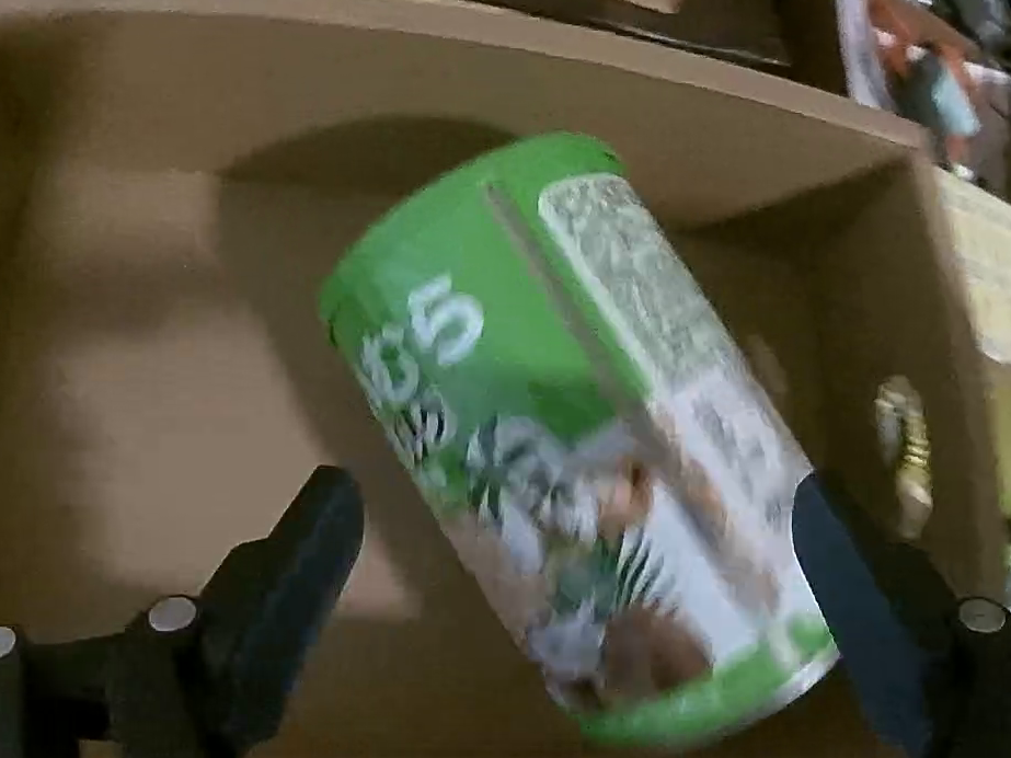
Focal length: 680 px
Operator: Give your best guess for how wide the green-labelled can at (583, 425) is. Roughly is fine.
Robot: 0.08 meters.
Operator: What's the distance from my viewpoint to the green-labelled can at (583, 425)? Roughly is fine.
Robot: 0.14 meters.
